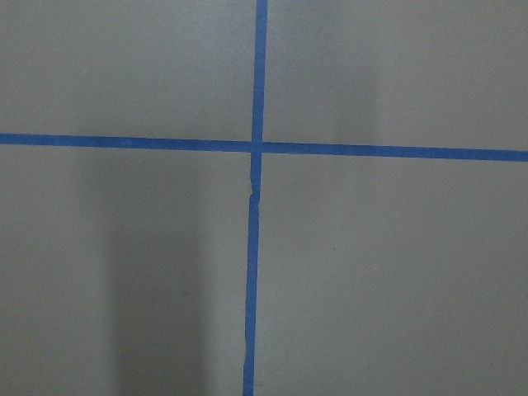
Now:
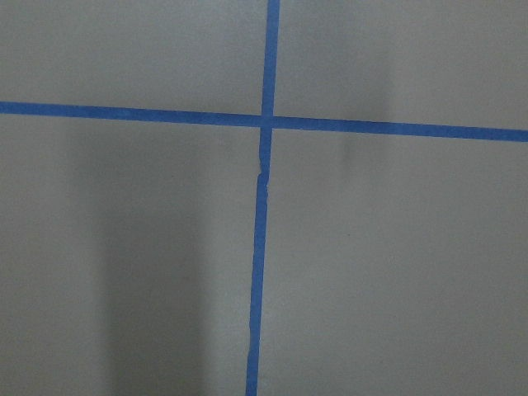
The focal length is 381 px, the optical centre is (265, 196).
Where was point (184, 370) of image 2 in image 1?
[184, 378]
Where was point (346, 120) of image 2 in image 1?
[329, 144]
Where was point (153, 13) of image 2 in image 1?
[153, 52]
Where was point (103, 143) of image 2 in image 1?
[108, 169]
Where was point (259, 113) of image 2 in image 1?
[250, 139]
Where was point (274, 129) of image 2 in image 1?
[263, 154]
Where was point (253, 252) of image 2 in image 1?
[247, 267]
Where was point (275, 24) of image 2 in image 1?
[262, 60]
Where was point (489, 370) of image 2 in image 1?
[470, 373]
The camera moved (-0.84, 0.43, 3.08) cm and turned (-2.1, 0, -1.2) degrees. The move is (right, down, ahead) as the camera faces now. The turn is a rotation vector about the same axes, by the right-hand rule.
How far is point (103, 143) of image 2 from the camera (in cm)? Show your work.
In image 1: (108, 169)
Lens distortion: small
With the camera's turn undone = (108, 169) rotated by (2.1, 0, 1.2) degrees = (108, 152)
Disparity in y = 152 - 143 = 9 px, too small to triangulate
Depth ~ 32.4 cm
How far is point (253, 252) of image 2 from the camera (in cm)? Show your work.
In image 1: (247, 267)
Lens distortion: small
With the camera's turn undone = (247, 267) rotated by (2.1, 0, 1.2) degrees = (246, 252)
Disparity in x = 246 - 253 = -7 px, too small to triangulate
Depth ~ 33.4 cm
